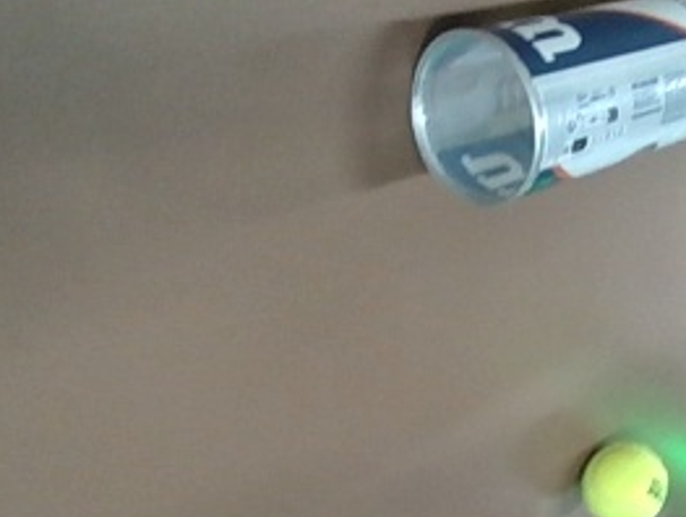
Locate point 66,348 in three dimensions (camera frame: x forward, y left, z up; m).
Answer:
(0.404, 0.104, -0.036)

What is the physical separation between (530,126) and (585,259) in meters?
0.224

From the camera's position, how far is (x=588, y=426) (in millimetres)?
737

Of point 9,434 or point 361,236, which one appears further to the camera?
point 361,236

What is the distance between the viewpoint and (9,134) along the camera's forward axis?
1.167 feet

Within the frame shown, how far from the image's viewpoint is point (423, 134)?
47.2 centimetres

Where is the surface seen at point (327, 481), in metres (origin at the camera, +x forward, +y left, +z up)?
(0.550, 0.008, -0.122)

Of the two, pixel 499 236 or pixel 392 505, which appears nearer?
pixel 499 236

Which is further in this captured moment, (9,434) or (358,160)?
(358,160)

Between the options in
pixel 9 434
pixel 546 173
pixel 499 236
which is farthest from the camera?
pixel 499 236

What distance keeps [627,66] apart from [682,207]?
10.32 inches

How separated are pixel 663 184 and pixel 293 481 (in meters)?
0.314

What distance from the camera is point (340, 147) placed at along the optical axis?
453 millimetres

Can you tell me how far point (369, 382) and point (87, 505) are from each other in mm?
161

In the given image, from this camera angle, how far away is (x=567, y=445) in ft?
2.383

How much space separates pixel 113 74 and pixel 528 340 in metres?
0.339

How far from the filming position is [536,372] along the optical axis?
650 millimetres

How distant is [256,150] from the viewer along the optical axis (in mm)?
425

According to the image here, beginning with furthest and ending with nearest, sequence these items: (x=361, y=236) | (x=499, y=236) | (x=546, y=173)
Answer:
(x=499, y=236) > (x=361, y=236) > (x=546, y=173)

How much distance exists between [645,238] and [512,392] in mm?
141

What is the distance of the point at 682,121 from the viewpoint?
488 mm

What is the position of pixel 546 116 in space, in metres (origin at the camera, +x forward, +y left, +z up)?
(0.423, -0.085, 0.059)

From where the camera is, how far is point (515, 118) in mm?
433
